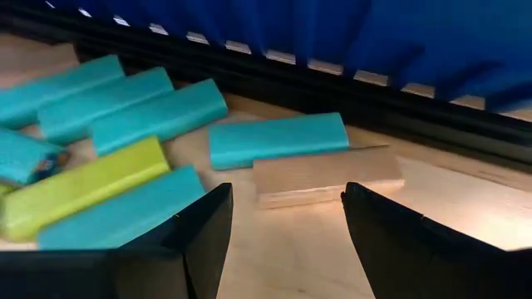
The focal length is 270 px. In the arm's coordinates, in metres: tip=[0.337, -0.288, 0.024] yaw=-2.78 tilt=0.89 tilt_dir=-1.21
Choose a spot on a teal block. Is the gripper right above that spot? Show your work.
Teal block: at (277, 140)
Going straight down, the gripper lands at: (286, 215)
Error right in the image ~ -0.004 m
Error up in the image ~ 0.037 m
Image right, in the arm's axes = (cos(yaw), sin(yaw)) = (cos(-2.78), sin(-2.78)) = (-0.935, -0.354)
Image up, in the arm's axes = (-sin(yaw), cos(yaw)) = (0.354, -0.935)
Move = error right * image right + error up * image up = -0.004 * (-0.935, -0.354) + 0.037 * (0.354, -0.935) = (0.017, -0.033) m
Target = tip + move = (0.337, -0.288) + (0.017, -0.033) = (0.354, -0.321) m
Length of the move = sqrt(0.017**2 + (-0.033)**2) = 0.037 m
Lined up (within 0.02 m)? 0.037 >= 0.02, so no
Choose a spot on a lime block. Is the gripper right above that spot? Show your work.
Lime block: at (87, 187)
Going straight down, the gripper lands at: (286, 215)
Error right in the image ~ -0.096 m
Error up in the image ~ 0.010 m
Image right, in the arm's axes = (cos(yaw), sin(yaw)) = (cos(-2.78), sin(-2.78)) = (-0.935, -0.354)
Image up, in the arm's axes = (-sin(yaw), cos(yaw)) = (0.354, -0.935)
Move = error right * image right + error up * image up = -0.096 * (-0.935, -0.354) + 0.010 * (0.354, -0.935) = (0.093, 0.025) m
Target = tip + move = (0.337, -0.288) + (0.093, 0.025) = (0.430, -0.263) m
Length of the move = sqrt(0.093**2 + 0.025**2) = 0.096 m
Lined up (within 0.02 m)? 0.096 >= 0.02, so no
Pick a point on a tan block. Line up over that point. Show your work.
Tan block: at (326, 180)
Going straight down, the gripper lands at: (286, 215)
Error right in the image ~ 0.019 m
Error up in the image ~ 0.013 m
Image right, in the arm's axes = (cos(yaw), sin(yaw)) = (cos(-2.78), sin(-2.78)) = (-0.935, -0.354)
Image up, in the arm's axes = (-sin(yaw), cos(yaw)) = (0.354, -0.935)
Move = error right * image right + error up * image up = 0.019 * (-0.935, -0.354) + 0.013 * (0.354, -0.935) = (-0.013, -0.019) m
Target = tip + move = (0.337, -0.288) + (-0.013, -0.019) = (0.324, -0.307) m
Length of the move = sqrt((-0.013)**2 + (-0.019)**2) = 0.023 m
Already lined up (within 0.02 m)? 0.023 >= 0.02, so no
